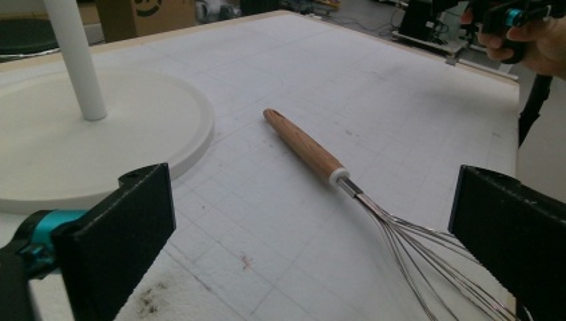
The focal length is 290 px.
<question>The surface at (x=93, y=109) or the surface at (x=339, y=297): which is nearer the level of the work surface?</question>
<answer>surface at (x=339, y=297)</answer>
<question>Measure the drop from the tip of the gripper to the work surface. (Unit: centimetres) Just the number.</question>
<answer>9.0</answer>
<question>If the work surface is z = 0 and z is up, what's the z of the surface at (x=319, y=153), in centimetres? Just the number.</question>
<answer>2.3</answer>
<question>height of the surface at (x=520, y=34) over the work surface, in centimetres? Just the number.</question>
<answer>10.8</answer>
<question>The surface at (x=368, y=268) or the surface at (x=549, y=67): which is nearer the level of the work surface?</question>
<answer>surface at (x=368, y=268)</answer>
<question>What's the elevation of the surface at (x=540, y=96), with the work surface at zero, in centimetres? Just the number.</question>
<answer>2.6</answer>
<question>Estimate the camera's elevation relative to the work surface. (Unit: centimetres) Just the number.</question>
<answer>16.5</answer>
